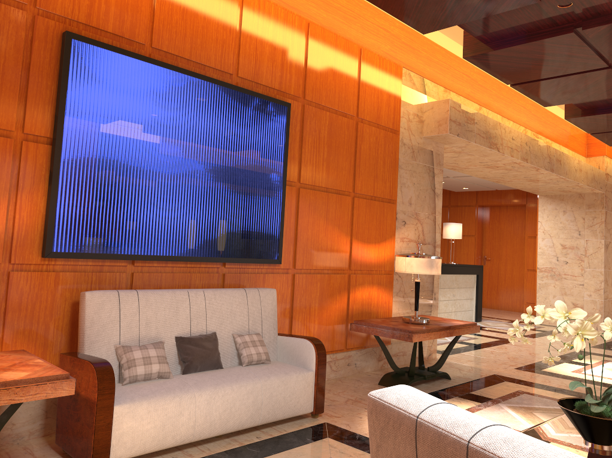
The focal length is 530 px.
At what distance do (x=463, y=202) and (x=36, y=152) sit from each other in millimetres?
12419

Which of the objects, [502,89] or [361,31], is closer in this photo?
[361,31]

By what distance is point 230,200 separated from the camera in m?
4.30

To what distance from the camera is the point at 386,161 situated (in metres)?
5.90

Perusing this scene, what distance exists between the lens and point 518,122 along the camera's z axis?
8467mm

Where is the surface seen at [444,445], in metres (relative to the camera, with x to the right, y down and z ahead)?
(0.26, 0.41, 1.03)

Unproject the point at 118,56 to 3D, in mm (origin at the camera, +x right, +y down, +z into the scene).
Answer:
(-1288, -1185, 3597)

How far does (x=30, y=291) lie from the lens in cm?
328

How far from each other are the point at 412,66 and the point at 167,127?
355 cm

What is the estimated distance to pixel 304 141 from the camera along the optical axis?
16.3ft

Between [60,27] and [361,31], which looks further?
[361,31]

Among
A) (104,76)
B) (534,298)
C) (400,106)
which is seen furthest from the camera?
(534,298)

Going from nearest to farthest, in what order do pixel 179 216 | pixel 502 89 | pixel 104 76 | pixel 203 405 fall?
pixel 203 405 < pixel 104 76 < pixel 179 216 < pixel 502 89

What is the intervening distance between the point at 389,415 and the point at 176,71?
336cm

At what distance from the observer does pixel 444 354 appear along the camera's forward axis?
5.51 meters

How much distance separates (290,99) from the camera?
4.83 meters

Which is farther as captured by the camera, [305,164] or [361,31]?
[361,31]

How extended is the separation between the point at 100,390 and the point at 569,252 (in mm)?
10478

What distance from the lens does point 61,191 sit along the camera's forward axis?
11.0ft

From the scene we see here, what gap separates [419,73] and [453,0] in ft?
7.67

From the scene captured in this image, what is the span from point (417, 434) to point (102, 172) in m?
3.02

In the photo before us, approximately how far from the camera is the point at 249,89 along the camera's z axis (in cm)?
441

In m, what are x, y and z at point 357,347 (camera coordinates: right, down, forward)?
(0.54, 1.23, 5.57)
